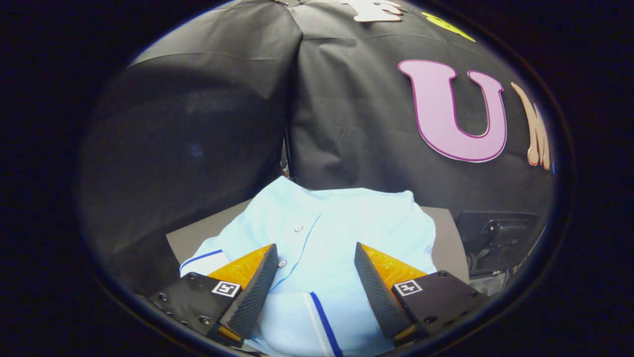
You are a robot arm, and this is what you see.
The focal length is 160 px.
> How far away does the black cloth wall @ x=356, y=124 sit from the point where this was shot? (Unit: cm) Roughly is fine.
The black cloth wall @ x=356, y=124 lies at roughly 39 centimetres from the camera.
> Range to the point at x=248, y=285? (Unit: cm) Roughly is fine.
The depth of the point at x=248, y=285 is 7 centimetres.
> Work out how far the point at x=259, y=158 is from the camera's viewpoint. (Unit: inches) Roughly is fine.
The estimated depth of the point at x=259, y=158 from the camera is 15 inches.
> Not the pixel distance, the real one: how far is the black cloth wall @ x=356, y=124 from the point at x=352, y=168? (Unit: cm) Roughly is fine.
Measured point to point, the black cloth wall @ x=356, y=124 and the point at x=352, y=168 are 14 centimetres apart.
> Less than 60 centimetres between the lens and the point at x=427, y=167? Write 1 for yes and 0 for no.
1
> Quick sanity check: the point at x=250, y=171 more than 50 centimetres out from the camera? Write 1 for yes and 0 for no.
0
